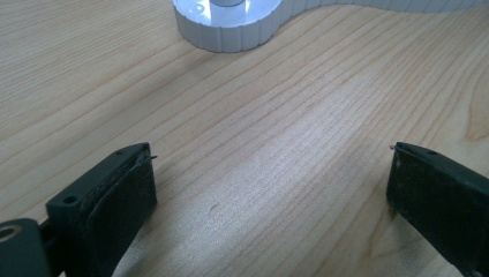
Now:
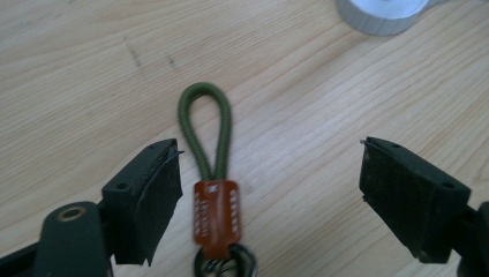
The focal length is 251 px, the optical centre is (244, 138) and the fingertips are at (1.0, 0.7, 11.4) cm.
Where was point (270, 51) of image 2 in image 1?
[73, 85]
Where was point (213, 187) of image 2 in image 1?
out of view
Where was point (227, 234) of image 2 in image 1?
out of view
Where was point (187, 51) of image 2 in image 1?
out of view
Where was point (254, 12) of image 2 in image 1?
[66, 36]
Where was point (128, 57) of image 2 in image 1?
out of view
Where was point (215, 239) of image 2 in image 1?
out of view
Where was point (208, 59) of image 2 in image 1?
out of view
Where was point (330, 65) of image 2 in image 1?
[155, 96]
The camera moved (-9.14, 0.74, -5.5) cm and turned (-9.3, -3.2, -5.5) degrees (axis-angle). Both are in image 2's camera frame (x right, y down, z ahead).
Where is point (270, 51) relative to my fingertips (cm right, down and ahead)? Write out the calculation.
Same point in image 1: (73, 85)
Lens distortion: small
Corrected for the turn = (73, 85) rotated by (9.3, 3.2, 5.5) degrees = (92, 27)
Shift in x = 92 - 270 = -178 px
Pixels from centre = 92 - 244 = -152 px
Depth = (focal length * move right - pixels from centre * move ahead) / shift = (251 * (-9.14) - (-152) * (-5.5)) / (-178) = (-2294.14 - 836) / (-178) = -3130.14 / (-178) = 17.6 cm
Right of the camera = (x - centre x) * depth / focal length = (270 - 244) * 17.6 / 251 = 1.8 cm
Down from the camera = (y - centre y) * depth / focal length = (51 - 138) * 17.6 / 251 = -6.1 cm
Offset = (right, down, depth) - fingertips = (1.8, -6.1, 17.6) - (1.0, 0.7, 11.4) = (0.8, -6.8, 6.2) cm
Between the fingers? no
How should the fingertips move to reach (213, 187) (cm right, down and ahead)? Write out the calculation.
Same point in image 1: out of view, so can't triangulate
Depth by eye ~ 13.4 cm
Right of the camera = (x - centre x) * depth / focal length = (213 - 244) * 13.4 / 251 = -1.7 cm
Down from the camera = (y - centre y) * depth / focal length = (187 - 138) * 13.4 / 251 = 2.6 cm
Offset = (right, down, depth) - fingertips = (-1.7, 2.6, 13.4) - (1.0, 0.7, 11.4) = (-2.7, 1.9, 2.0) cm
Between the fingers? no
